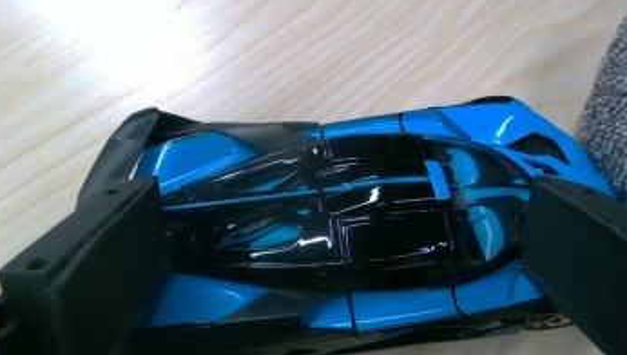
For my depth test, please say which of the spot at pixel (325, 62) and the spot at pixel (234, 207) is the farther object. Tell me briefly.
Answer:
Looks like the spot at pixel (325, 62).
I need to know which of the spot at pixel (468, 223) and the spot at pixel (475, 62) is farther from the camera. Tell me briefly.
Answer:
The spot at pixel (475, 62) sits farther back.
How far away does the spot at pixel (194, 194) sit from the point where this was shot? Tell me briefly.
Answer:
Looks like 9.2 centimeters.
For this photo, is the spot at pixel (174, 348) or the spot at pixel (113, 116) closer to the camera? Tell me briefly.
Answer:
The spot at pixel (174, 348) is nearer.
